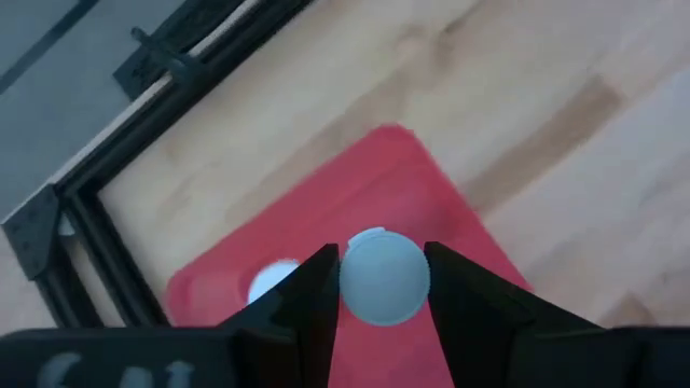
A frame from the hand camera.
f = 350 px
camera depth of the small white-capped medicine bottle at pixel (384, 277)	9.3 centimetres.
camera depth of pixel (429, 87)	25.4 centimetres.
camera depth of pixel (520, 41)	24.8 centimetres.
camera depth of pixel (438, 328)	9.3 centimetres.
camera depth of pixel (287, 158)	28.0 centimetres.
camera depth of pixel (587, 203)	22.4 centimetres.
